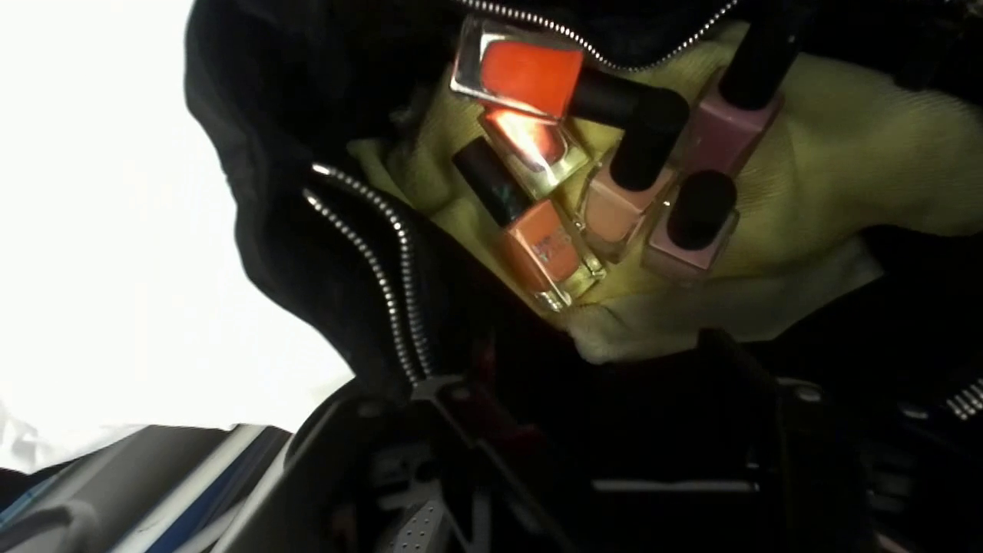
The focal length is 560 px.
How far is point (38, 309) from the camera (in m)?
0.440
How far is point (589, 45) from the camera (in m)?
0.194
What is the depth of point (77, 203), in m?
0.371
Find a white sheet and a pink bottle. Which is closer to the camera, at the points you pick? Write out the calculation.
White sheet: at (148, 340), depth ≈ 42.7 cm
Pink bottle: at (739, 106), depth ≈ 19.0 cm
Depths: 19.0 < 42.7
Closer: pink bottle
